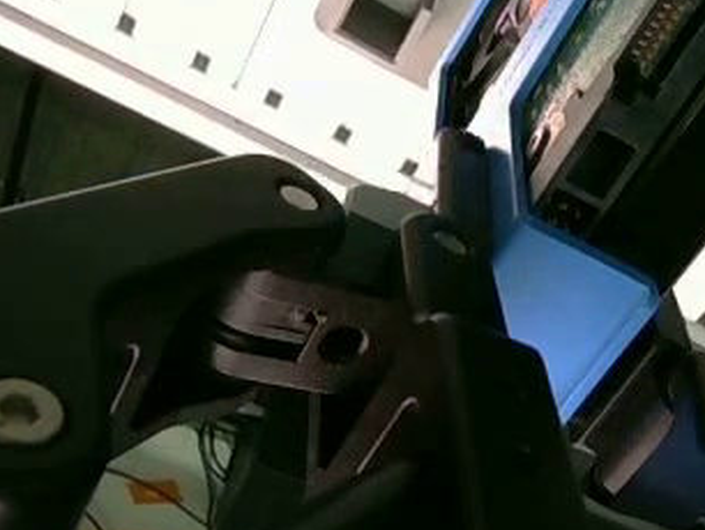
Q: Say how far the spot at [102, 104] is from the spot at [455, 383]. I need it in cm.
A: 137.0 cm.
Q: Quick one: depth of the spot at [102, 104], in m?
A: 1.386 m.
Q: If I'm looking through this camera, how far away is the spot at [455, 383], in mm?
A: 89 mm.
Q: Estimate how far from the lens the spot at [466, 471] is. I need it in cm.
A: 7.9 cm.
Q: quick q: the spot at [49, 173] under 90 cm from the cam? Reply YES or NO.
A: NO.
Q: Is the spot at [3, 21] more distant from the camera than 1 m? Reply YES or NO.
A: NO.
